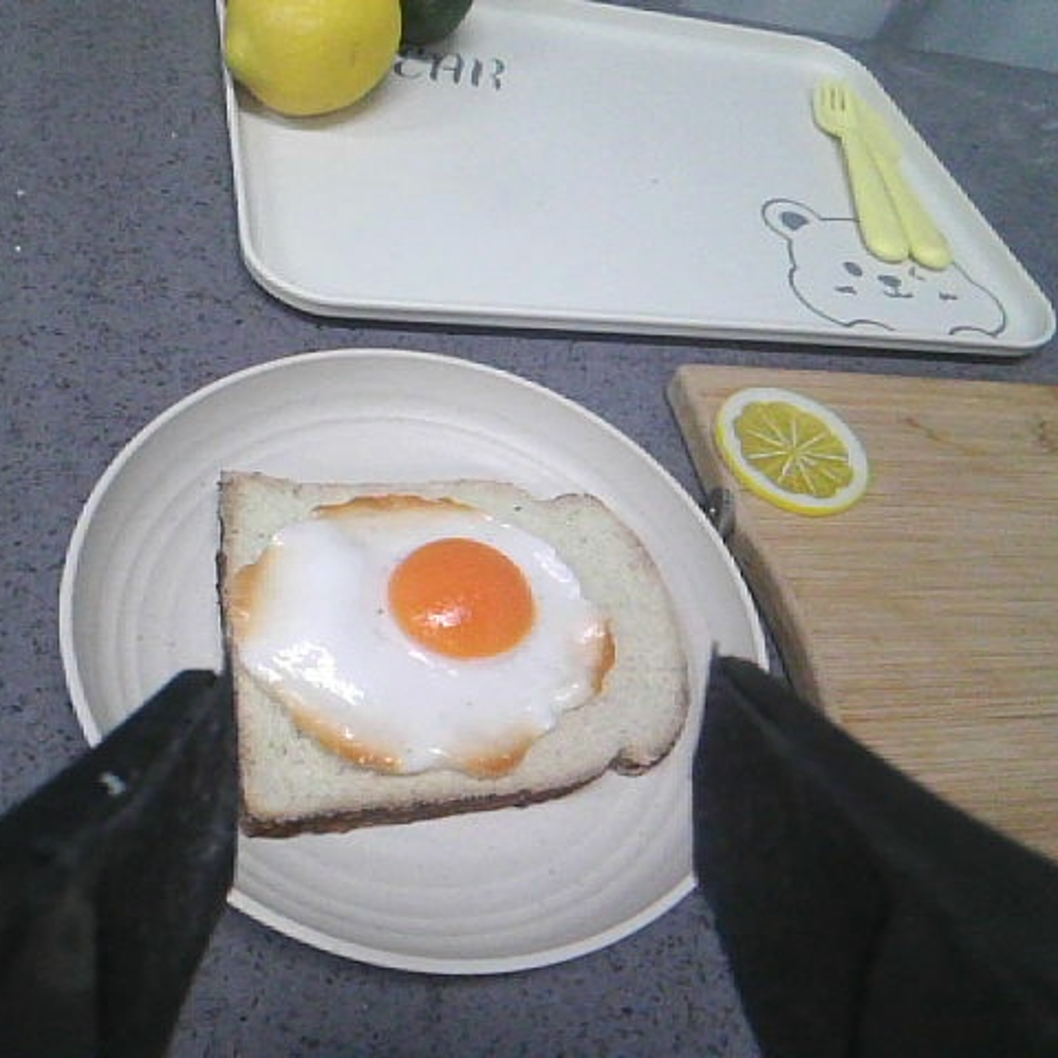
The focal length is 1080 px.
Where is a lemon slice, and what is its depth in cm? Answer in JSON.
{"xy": [785, 446], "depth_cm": 39.3}
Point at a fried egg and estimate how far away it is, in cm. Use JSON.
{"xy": [424, 638], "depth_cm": 29.4}
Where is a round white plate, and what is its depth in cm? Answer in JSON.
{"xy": [516, 887], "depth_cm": 27.8}
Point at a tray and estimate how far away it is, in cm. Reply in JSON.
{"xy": [600, 166], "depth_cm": 52.1}
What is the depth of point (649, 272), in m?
0.47
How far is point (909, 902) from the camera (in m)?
0.07
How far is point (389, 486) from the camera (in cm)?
33.6
